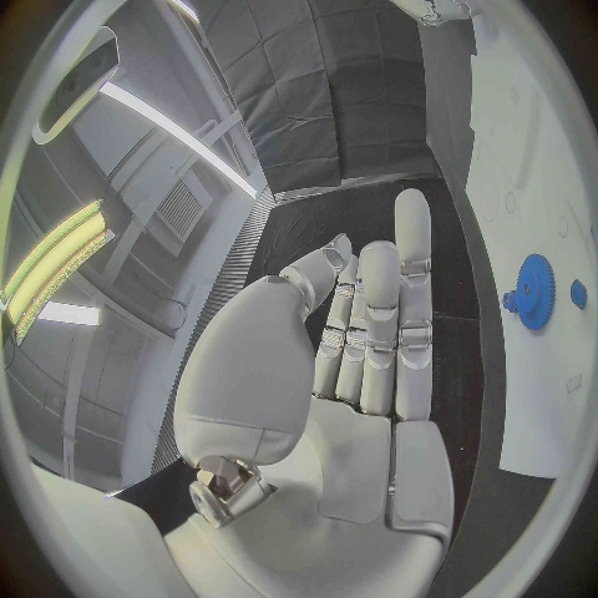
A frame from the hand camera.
what's the real distance point (172,156) to point (173,145)
(Unit: inches) -> 4.3
How much further away from here is point (172,156) than point (449,252) in inches? -> 17.6
Is point (288,242) nearer to the camera than point (447,302), or the other way round? -> point (447,302)
